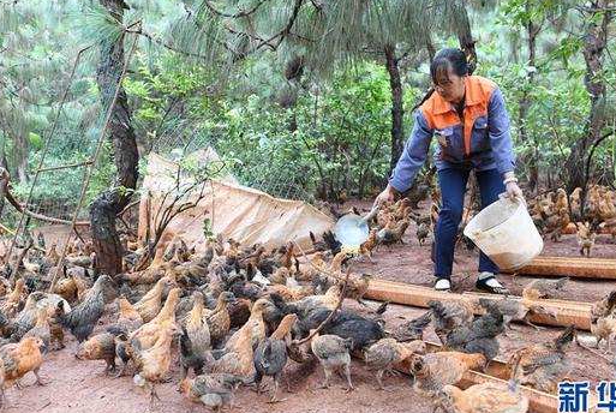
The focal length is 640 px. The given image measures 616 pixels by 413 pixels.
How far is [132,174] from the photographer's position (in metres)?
6.30

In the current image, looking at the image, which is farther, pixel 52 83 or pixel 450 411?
pixel 52 83

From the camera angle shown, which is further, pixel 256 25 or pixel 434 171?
pixel 434 171

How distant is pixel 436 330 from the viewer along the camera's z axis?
4523mm

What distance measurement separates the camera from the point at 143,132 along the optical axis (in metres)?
13.3

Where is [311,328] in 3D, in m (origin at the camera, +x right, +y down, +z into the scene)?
(0.03, 0.88, 4.65)

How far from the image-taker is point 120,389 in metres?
4.30

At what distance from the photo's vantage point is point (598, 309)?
13.9ft

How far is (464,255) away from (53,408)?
4669 mm

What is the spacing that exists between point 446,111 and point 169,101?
8.01 metres

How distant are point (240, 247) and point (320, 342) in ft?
13.6

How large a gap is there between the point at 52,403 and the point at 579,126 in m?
8.14

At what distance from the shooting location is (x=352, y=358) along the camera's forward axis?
4.41m

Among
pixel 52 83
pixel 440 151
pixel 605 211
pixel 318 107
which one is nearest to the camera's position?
pixel 440 151

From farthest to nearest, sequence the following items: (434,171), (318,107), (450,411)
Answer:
1. (318,107)
2. (434,171)
3. (450,411)

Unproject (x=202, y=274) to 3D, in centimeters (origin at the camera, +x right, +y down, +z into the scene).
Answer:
(-109, 70, 663)

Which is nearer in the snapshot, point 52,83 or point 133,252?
point 133,252

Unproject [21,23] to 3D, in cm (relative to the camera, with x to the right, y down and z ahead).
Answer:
(-470, -300, 1047)

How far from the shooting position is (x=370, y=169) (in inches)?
498

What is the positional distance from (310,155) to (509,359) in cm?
714

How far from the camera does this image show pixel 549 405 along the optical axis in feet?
10.8

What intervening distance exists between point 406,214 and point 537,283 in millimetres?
3889

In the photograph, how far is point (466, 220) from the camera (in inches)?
298
